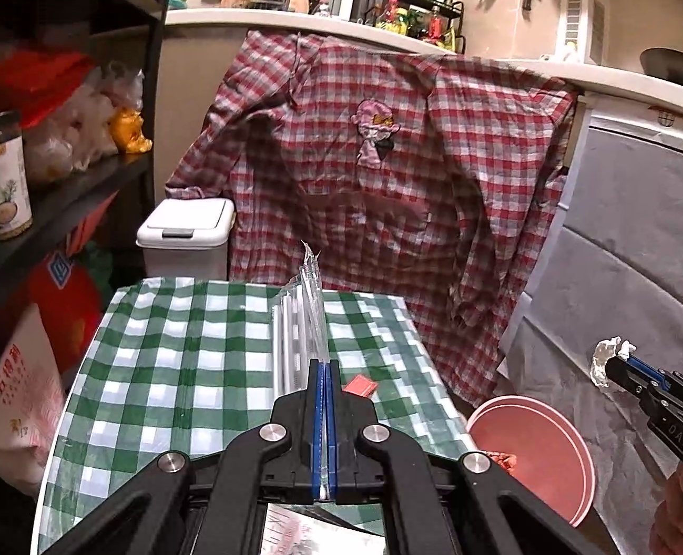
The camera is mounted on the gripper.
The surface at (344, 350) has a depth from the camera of 0.43 meters.
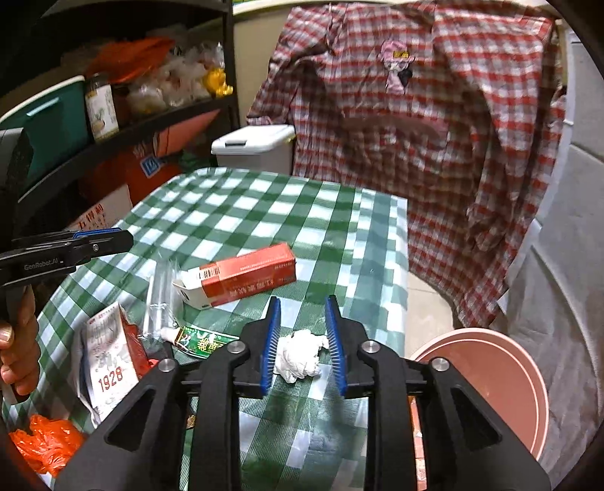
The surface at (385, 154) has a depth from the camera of 0.56 meters.
